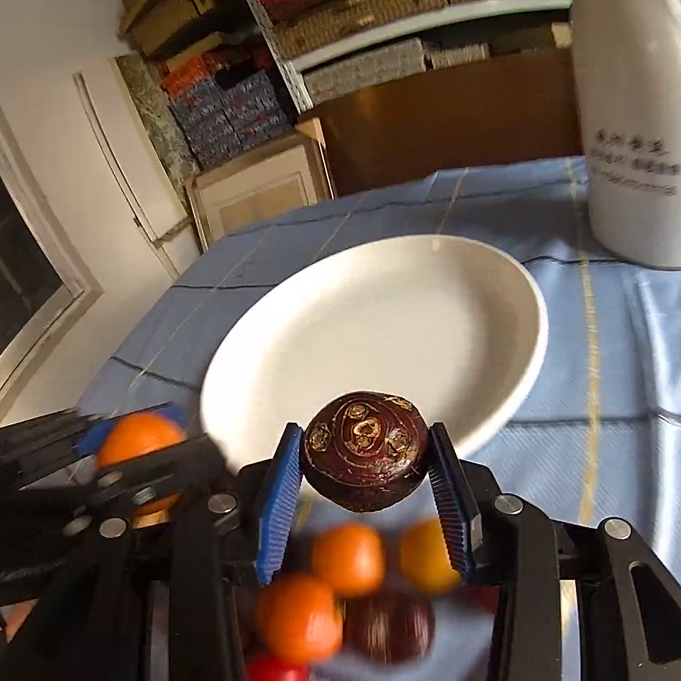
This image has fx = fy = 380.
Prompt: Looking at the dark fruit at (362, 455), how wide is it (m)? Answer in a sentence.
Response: The real-world width of the dark fruit at (362, 455) is close to 0.037 m.

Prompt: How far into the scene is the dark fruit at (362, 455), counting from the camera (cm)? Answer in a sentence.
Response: The dark fruit at (362, 455) is at a depth of 10.5 cm.

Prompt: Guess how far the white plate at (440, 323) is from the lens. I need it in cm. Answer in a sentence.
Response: The camera is separated from the white plate at (440, 323) by 28.5 cm.

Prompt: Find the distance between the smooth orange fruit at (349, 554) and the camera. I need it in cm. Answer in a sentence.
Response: Looking through the camera, the smooth orange fruit at (349, 554) is about 15.1 cm away.

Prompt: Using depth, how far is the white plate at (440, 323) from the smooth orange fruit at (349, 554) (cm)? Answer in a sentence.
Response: The segment joining the white plate at (440, 323) and the smooth orange fruit at (349, 554) has a length of 18.5 cm.

